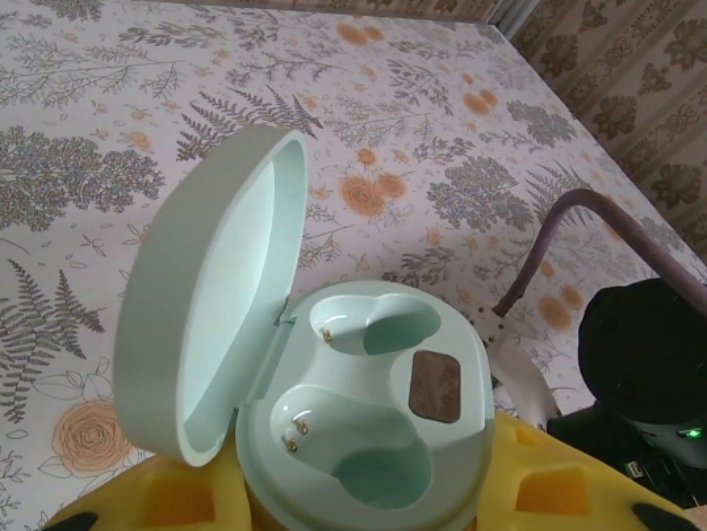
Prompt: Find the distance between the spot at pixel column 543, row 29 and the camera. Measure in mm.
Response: About 855 millimetres

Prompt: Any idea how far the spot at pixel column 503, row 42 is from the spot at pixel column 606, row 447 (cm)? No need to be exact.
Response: About 74 centimetres

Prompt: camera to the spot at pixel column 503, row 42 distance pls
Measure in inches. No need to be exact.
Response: About 32 inches

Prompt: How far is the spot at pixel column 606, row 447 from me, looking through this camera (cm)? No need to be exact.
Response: About 24 centimetres

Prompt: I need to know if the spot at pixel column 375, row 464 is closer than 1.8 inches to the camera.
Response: No

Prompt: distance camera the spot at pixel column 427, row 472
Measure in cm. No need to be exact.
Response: About 7 centimetres

